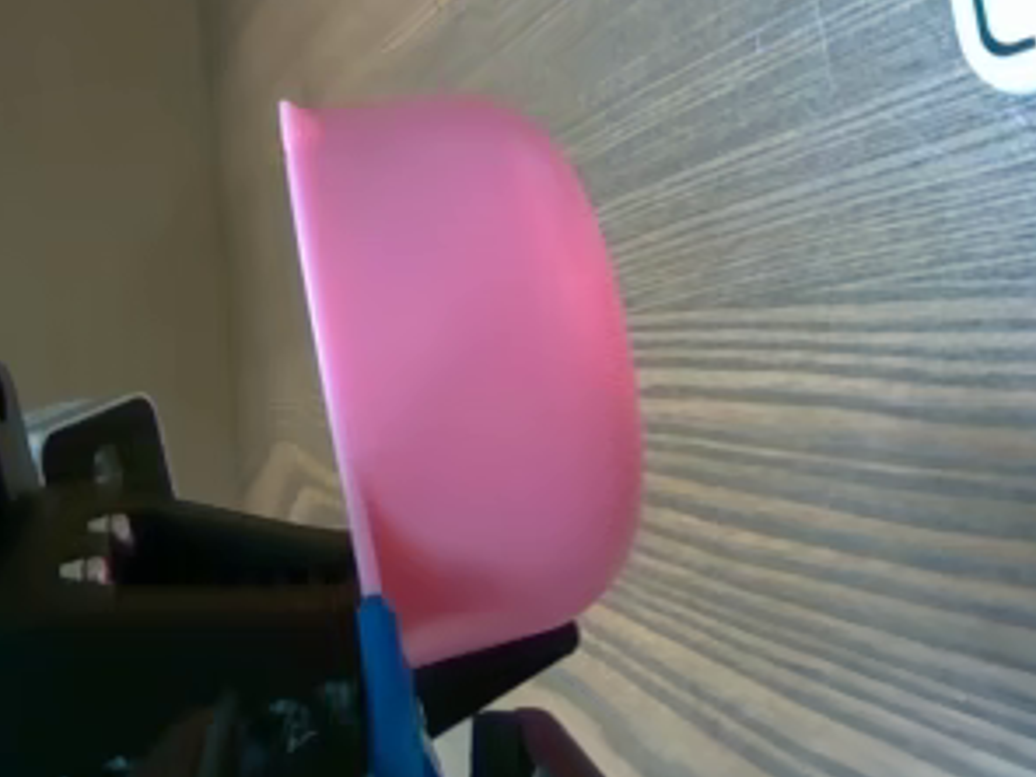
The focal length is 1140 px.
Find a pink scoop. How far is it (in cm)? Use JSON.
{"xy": [477, 379], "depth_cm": 12.3}
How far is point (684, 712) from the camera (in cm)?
31.3
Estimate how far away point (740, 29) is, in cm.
26.8
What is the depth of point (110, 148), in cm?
81.8
